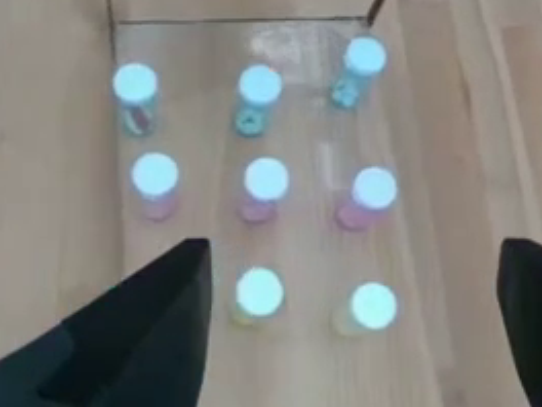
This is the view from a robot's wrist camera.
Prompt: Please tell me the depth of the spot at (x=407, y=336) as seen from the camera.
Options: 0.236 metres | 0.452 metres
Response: 0.452 metres

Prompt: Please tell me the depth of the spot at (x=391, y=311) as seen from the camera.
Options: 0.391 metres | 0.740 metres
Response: 0.391 metres

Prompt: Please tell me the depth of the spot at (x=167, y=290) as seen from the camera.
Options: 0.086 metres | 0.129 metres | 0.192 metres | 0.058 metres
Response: 0.086 metres

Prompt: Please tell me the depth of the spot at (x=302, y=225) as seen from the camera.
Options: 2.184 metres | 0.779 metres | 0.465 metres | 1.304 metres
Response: 0.465 metres

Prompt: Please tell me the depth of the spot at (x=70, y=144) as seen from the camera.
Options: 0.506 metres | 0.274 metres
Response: 0.506 metres

